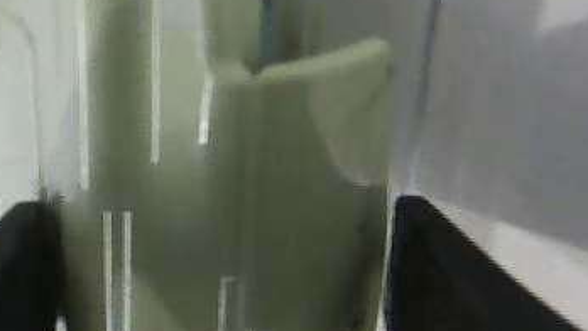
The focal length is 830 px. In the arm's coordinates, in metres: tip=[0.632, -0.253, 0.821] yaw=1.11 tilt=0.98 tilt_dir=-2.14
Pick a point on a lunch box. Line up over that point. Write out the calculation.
Lunch box: at (152, 44)
Spot straight below the gripper: (213, 254)
Error right in the picture ≈ 0.009 m (measured in the arm's xy plane; from this camera angle, the point appears left of the landing spot)
Error up in the picture ≈ 0.037 m
Picture right, in the arm's axes = (cos(yaw), sin(yaw)) = (cos(1.11), sin(1.11)) = (0.445, 0.896)
Picture up, in the arm's axes = (-sin(yaw), cos(yaw)) = (-0.896, 0.445)
Move = error right · picture right + error up · picture up = 0.009 · (0.445, 0.896) + 0.037 · (-0.896, 0.445) = (-0.029, 0.025) m
Goal = tip + move = (0.632, -0.253) + (-0.029, 0.025) = (0.603, -0.228) m
Distance to move = √((-0.029)² + 0.025²) = 0.038 m
Already lined up (within 0.02 m)? 0.038 ≥ 0.02, so no
